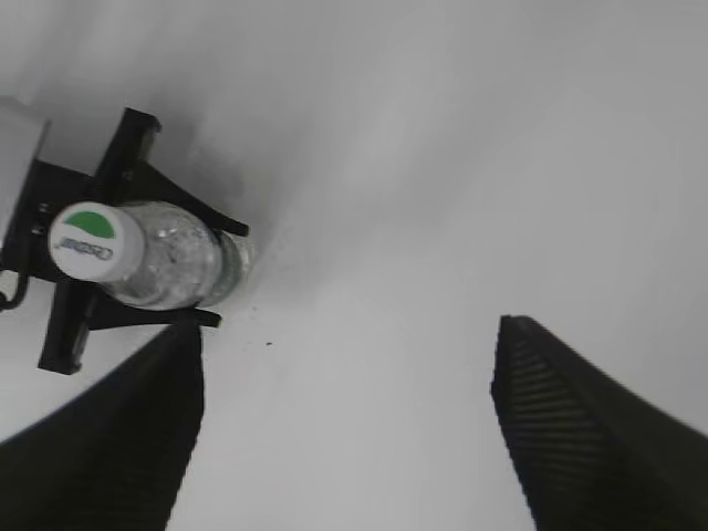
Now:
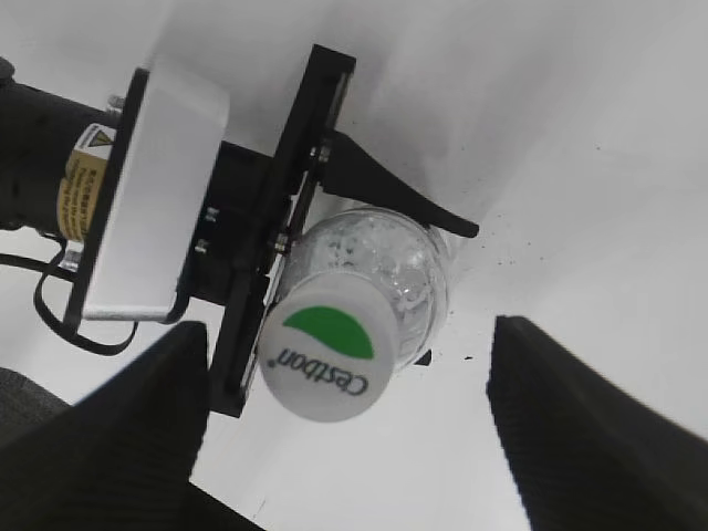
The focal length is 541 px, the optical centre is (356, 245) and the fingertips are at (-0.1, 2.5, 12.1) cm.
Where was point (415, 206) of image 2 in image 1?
[205, 214]
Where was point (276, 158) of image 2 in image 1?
[96, 178]
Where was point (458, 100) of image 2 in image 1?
[249, 155]
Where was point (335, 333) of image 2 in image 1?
[93, 225]
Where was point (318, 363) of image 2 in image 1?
[83, 243]
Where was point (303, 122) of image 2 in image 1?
[116, 155]
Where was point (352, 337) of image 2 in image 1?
[103, 227]
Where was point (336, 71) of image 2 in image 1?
[142, 125]
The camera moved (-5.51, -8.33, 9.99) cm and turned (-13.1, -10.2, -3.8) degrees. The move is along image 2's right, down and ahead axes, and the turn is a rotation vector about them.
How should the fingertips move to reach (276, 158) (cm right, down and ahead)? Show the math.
Match in image 1: (96, 178)
Lens distortion: small
Without the rotation = (96, 178) rotated by (13.1, 10.2, 3.8) degrees = (204, 41)
Shift in y = 41 - 158 = -117 px
Pixels from centre = 41 - 245 = -204 px
Depth = (focal length * move down - pixels from centre * move ahead) / shift = (541 * (-8.33) - (-204) * 9.99) / (-117) = (-4506.53 - (-2037.96)) / (-117) = -2468.57 / (-117) = 21.1 cm
Right of the camera = (x - centre x) * depth / focal length = (276 - 356) * 21.1 / 541 = -3.1 cm
Down from the camera = (y - centre y) * depth / focal length = (158 - 245) * 21.1 / 541 = -3.4 cm
Offset = (right, down, depth) - fingertips = (-3.1, -3.4, 21.1) - (-0.1, 2.5, 12.1) = (-3.0, -5.9, 9.0) cm
Is that point where the fingertips would close? no
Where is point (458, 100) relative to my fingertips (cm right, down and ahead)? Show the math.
Match in image 1: (249, 155)
Lens distortion: small
Without the rotation = (249, 155) rotated by (13.1, 10.2, 3.8) degrees = (354, 19)
Shift in x = 354 - 458 = -104 px
Pixels from centre = 354 - 356 = -2 px
Depth = (focal length * move right - pixels from centre * move ahead) / shift = (541 * (-5.51) - (-2) * 9.99) / (-104) = (-2980.91 - (-19.98)) / (-104) = -2960.93 / (-104) = 28.5 cm
Right of the camera = (x - centre x) * depth / focal length = (458 - 356) * 28.5 / 541 = 5.4 cm
Down from the camera = (y - centre y) * depth / focal length = (100 - 245) * 28.5 / 541 = -7.6 cm
Offset = (right, down, depth) - fingertips = (5.4, -7.6, 28.5) - (-0.1, 2.5, 12.1) = (5.5, -10.1, 16.4) cm
Is that point where the fingertips would close? no
